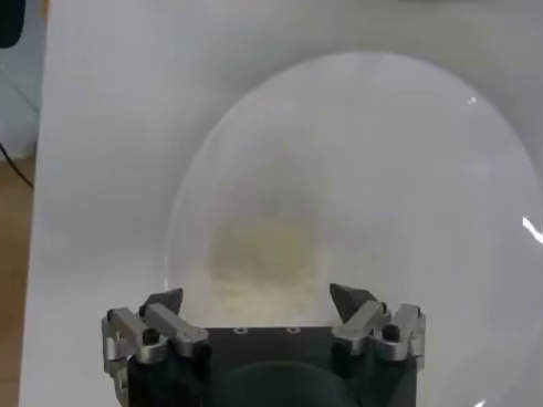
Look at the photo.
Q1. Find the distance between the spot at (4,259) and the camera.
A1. 0.871 m.

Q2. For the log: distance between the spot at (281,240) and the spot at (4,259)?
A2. 0.916 m.

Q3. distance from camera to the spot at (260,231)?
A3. 0.275 m.

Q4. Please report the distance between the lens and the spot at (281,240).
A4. 0.279 m.

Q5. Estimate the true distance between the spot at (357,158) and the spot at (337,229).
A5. 0.057 m.

